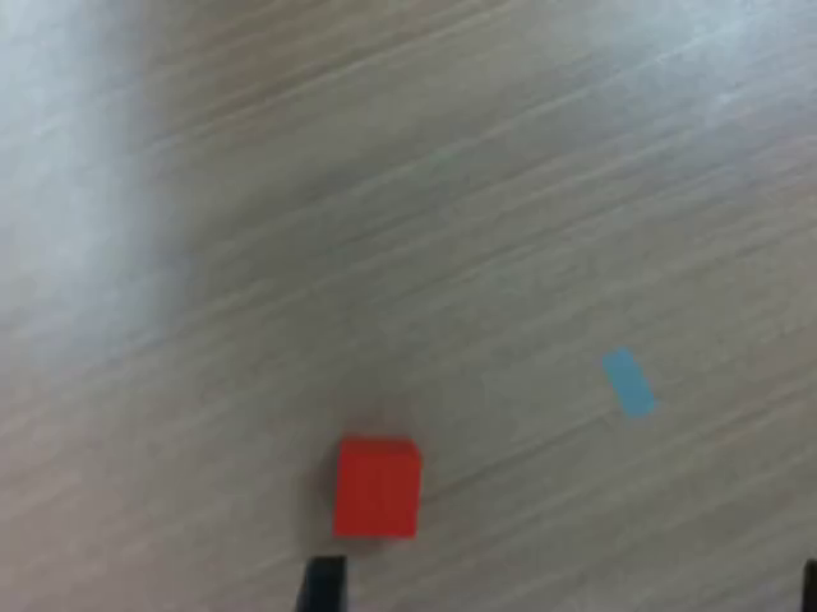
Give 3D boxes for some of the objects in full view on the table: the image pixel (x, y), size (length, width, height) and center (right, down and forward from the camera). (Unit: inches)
1. red cube: [378, 486]; [1.1, 1.0, 1.1]; [-0.4, 2.2, 9.8] in

